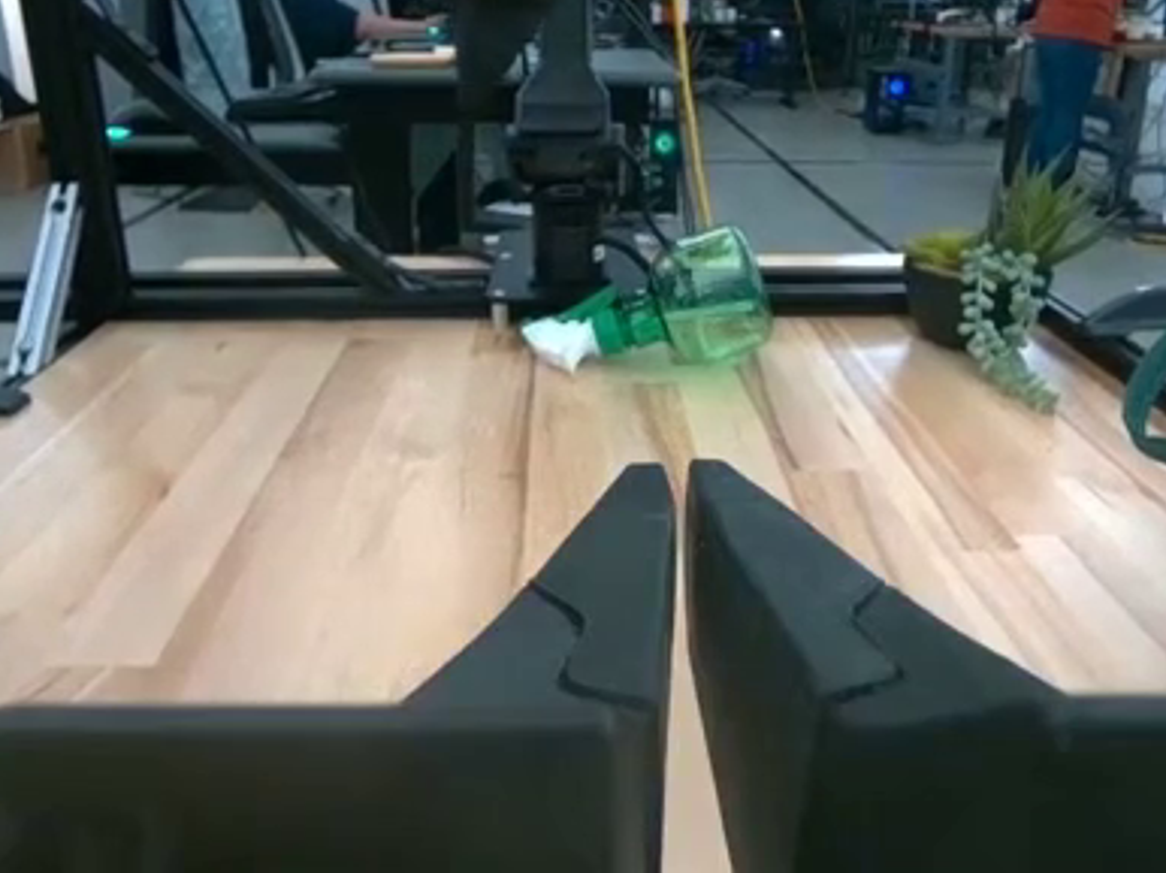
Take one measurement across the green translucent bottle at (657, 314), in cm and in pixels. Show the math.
Actual size: about 11.8 cm
Edge pixels: (596, 333), (758, 284)
Apparent size = sqrt((758 - 596)^2 + (333 - 284)^2) = 169 px
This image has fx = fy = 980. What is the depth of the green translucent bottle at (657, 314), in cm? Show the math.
Depth = focal length * actual size / apparent size = 980 * 11.8 / 169 = 68.4 cm
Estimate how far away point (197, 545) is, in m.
0.455
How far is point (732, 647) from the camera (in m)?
0.083
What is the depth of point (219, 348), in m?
0.703
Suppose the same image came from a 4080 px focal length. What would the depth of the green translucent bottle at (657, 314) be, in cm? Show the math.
Depth = focal length * actual size / apparent size = 4080 * 11.8 / 169 = 284.9 cm
